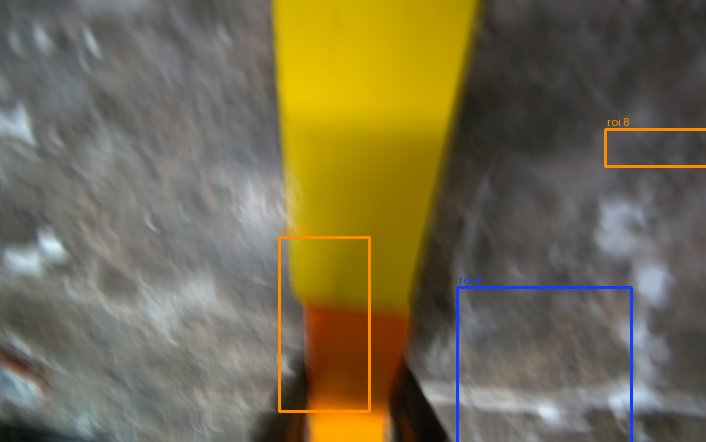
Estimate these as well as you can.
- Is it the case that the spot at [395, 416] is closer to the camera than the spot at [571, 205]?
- No
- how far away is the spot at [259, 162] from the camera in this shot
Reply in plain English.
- 6.3 centimetres or so.
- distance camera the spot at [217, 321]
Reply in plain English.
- The depth is 9.3 centimetres.
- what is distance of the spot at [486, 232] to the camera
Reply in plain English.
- Somewhere near 6.6 centimetres.
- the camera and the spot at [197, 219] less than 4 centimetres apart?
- No
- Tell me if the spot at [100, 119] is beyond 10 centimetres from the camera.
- No
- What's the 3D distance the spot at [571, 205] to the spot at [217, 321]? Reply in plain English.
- It's about 11.5 centimetres.
